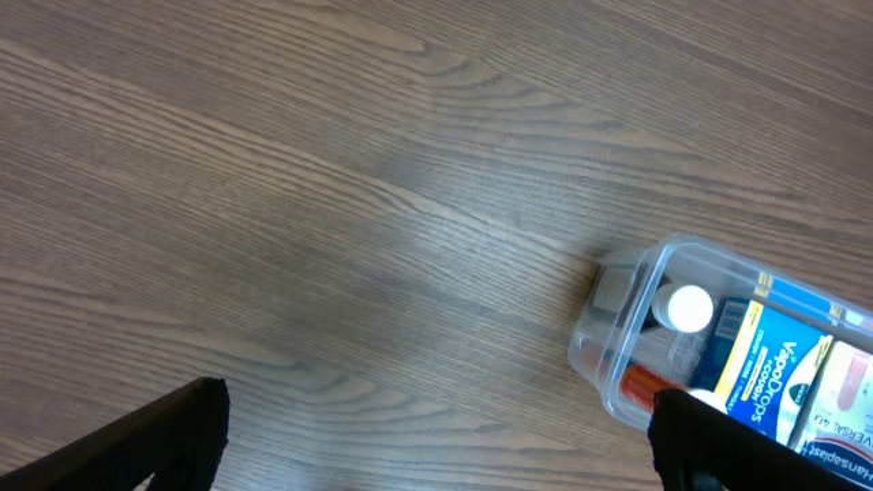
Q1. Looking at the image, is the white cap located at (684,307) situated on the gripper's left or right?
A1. Right.

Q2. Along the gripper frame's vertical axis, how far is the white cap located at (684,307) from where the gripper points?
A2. Shift 0.081 metres down.

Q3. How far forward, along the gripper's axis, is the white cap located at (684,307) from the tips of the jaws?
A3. Something like 0.158 metres.

